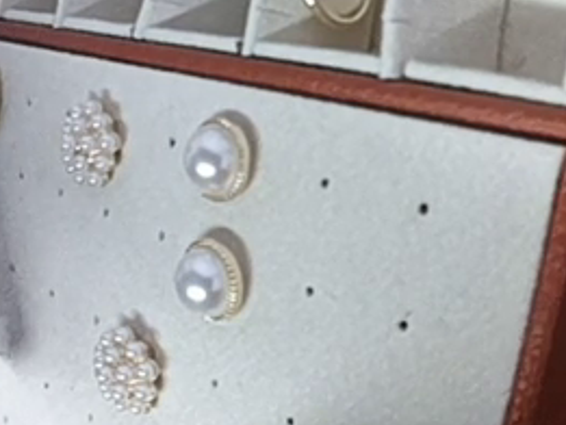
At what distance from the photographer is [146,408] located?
0.117 metres

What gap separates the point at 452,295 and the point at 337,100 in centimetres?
2.8

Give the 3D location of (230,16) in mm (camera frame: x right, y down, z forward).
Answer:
(-9, -30, 114)

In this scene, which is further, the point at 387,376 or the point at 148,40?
the point at 148,40

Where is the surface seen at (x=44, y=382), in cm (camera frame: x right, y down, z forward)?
(-4.6, 3.3, 13.7)

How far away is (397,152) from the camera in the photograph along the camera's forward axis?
3.38 inches

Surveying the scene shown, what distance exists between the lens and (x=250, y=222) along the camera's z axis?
10.1 cm

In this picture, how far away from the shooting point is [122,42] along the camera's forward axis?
0.119m

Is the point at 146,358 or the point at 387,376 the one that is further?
the point at 146,358

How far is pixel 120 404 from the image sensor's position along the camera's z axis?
121 millimetres

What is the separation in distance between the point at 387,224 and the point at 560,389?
28 mm

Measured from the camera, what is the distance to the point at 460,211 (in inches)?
3.19

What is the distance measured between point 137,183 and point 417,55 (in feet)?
0.167

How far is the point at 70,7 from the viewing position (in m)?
0.130

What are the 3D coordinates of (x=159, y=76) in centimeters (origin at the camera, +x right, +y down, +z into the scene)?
(-1.9, -2.0, 11.2)

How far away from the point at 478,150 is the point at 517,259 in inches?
0.50

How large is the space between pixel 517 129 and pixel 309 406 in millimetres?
45

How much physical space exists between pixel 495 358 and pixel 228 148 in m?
0.045

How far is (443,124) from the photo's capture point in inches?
3.22

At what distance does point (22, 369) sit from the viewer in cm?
14.2
